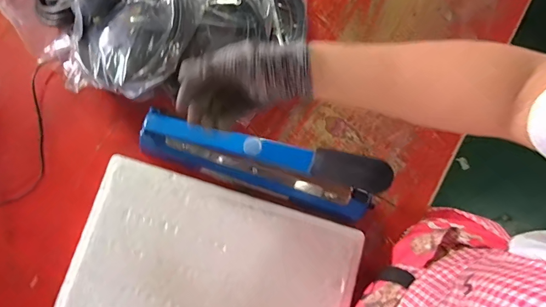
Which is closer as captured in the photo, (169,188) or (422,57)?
(422,57)

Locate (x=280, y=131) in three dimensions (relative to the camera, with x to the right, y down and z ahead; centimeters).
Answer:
(1.0, -4.1, 67.6)

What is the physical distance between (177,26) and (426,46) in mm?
354

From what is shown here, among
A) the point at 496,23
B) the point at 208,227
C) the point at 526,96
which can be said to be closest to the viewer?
the point at 526,96

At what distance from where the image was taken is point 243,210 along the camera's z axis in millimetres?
578

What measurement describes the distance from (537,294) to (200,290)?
413mm

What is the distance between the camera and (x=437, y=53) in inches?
14.02

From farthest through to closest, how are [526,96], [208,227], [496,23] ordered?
[496,23], [208,227], [526,96]

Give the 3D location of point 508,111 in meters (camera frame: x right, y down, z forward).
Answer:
(0.207, -0.039, 0.361)

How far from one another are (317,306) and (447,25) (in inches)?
22.69

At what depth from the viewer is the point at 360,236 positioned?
0.597 metres

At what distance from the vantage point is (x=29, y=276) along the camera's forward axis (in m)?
0.564

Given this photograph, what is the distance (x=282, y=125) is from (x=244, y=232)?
0.212 meters

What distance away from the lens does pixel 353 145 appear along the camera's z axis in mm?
690

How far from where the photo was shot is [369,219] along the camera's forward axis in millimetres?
662

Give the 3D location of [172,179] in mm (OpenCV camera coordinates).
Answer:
(-164, 42, 571)

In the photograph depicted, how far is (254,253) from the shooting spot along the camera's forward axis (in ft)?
1.871

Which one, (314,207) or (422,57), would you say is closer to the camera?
(422,57)

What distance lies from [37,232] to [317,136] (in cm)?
52.4

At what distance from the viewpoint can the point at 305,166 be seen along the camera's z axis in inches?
18.65

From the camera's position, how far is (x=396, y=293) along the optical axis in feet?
1.646

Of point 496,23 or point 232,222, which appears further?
point 496,23

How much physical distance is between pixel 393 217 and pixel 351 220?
8.2cm
